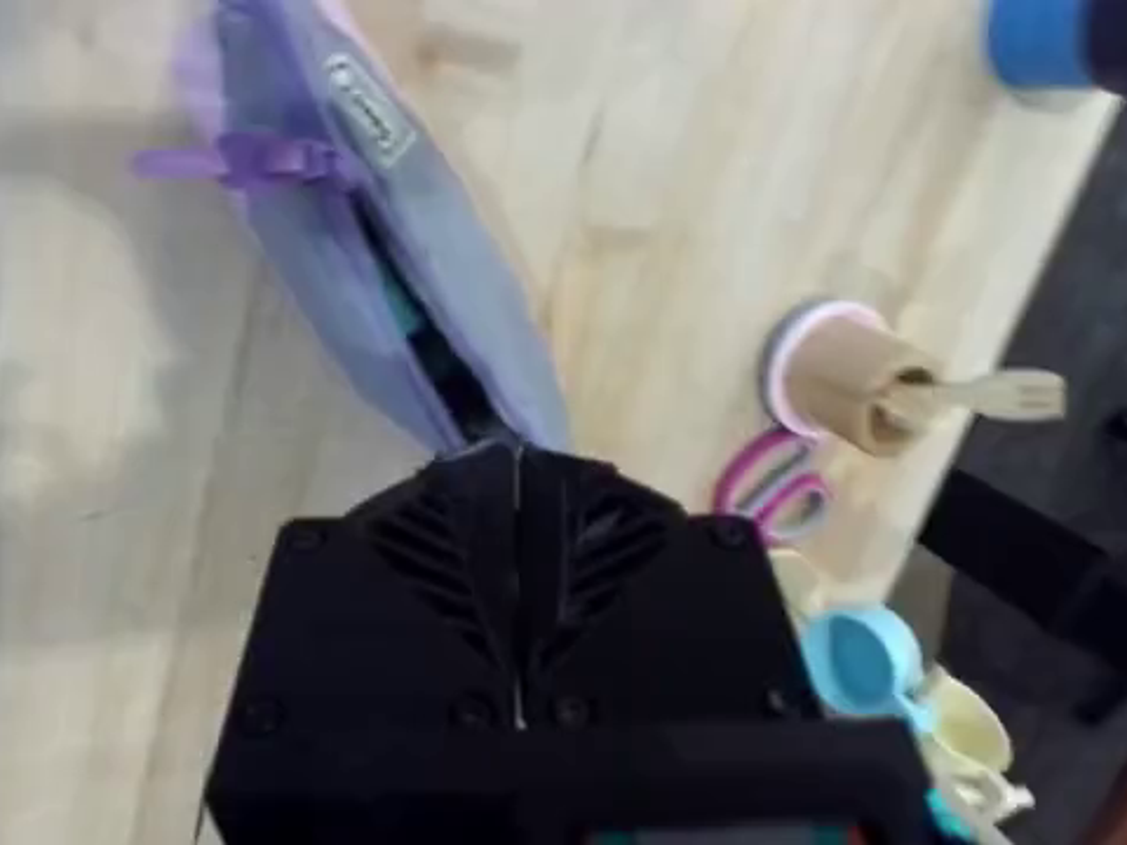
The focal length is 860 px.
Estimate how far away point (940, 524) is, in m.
1.50
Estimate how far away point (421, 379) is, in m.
0.32
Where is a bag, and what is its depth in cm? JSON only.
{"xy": [365, 247], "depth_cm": 28.9}
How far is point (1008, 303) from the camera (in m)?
0.53
